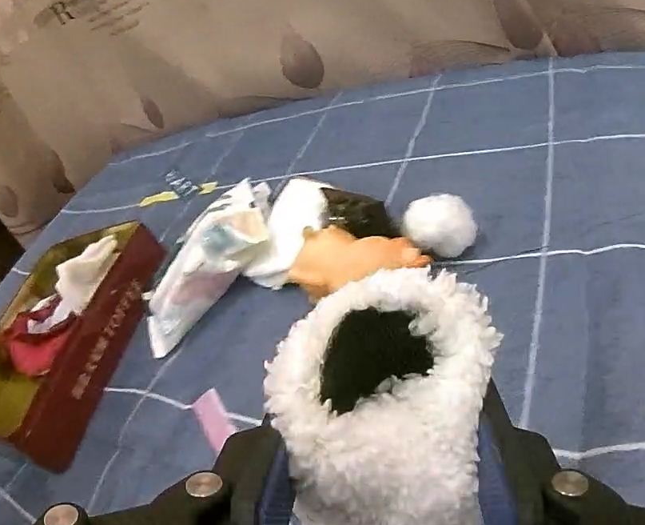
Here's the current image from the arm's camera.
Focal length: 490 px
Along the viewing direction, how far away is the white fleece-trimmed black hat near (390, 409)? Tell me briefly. Somewhere near 111 millimeters.
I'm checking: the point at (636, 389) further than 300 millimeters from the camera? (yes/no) no
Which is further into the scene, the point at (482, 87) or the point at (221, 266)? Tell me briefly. The point at (482, 87), I'd say.
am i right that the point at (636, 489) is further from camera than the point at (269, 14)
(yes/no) no
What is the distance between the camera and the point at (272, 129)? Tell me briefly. Looks like 579 millimeters.
